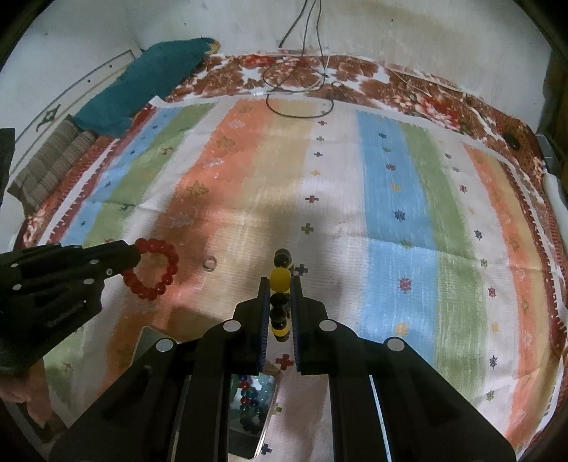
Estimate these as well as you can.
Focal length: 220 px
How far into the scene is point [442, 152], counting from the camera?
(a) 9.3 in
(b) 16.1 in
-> b
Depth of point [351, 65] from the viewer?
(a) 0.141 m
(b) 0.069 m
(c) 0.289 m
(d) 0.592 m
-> d
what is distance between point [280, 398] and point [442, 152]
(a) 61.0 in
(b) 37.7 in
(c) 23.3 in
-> c
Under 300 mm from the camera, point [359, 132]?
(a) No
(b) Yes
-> a
